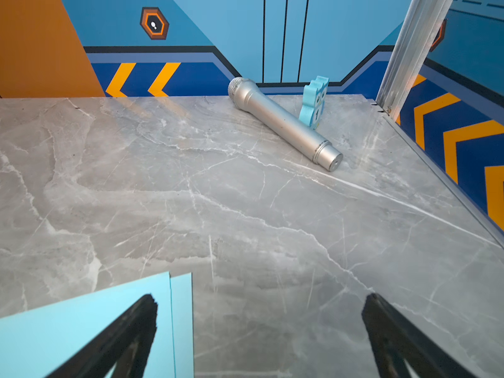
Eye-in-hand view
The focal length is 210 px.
[request] Need to align with the silver microphone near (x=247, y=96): what's my horizontal and vertical correction, in inches? Round it.
[reply] 1 inch left, 2 inches up
[request] how far ahead of the gripper tips is the silver microphone along its axis
[inches] Round it.
[reply] 12 inches
